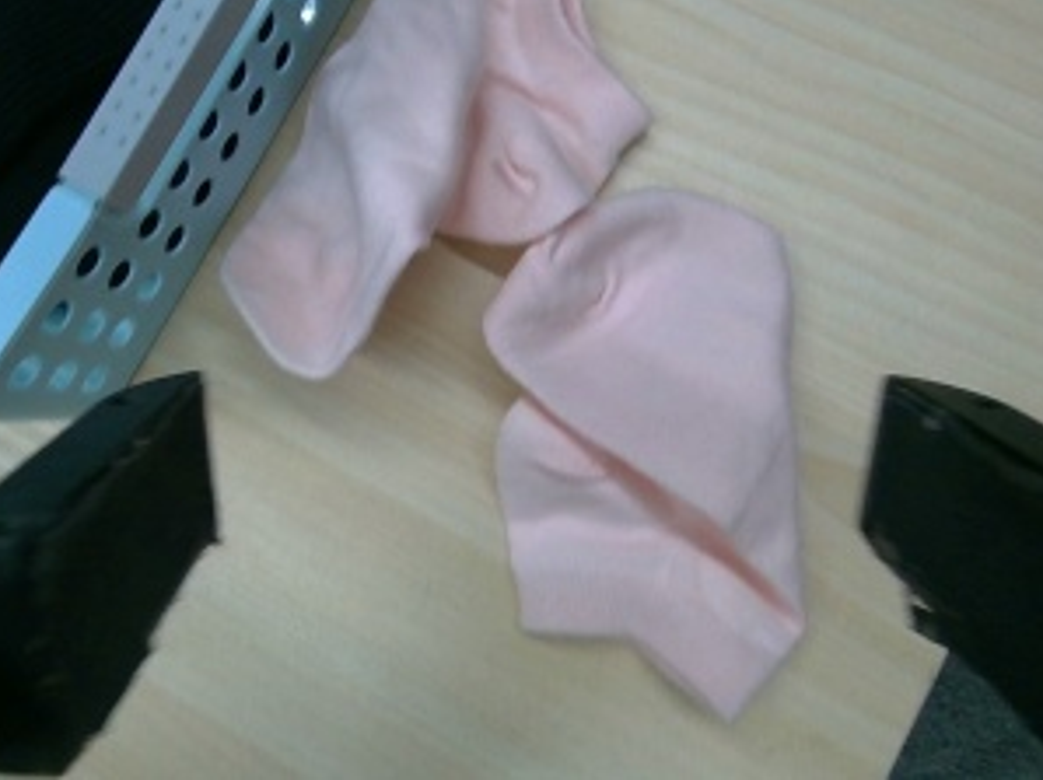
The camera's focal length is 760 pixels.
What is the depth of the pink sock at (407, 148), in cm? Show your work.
Actual size ≈ 13.3 cm
Opposite edges: (222, 271), (587, 30)
Size in pixels = √((587 - 222)² + (271 - 30)²) = 437 px
Distance from the camera = focal length × actual size / size in pixels = 760 × 13.3 / 437 = 23.1 cm
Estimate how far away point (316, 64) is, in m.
0.237
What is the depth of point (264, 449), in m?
0.226
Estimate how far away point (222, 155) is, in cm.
21.6
